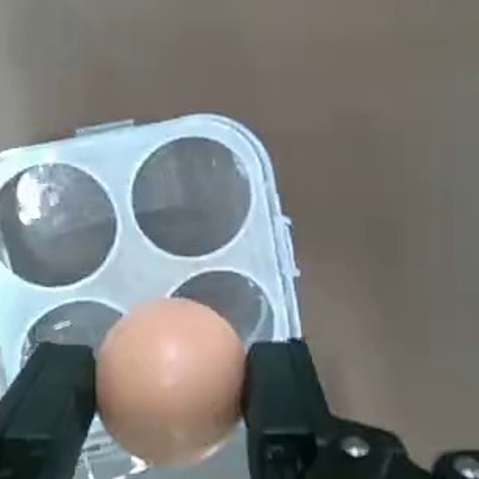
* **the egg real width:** 3.0 centimetres.
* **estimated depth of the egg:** 12.2 centimetres.
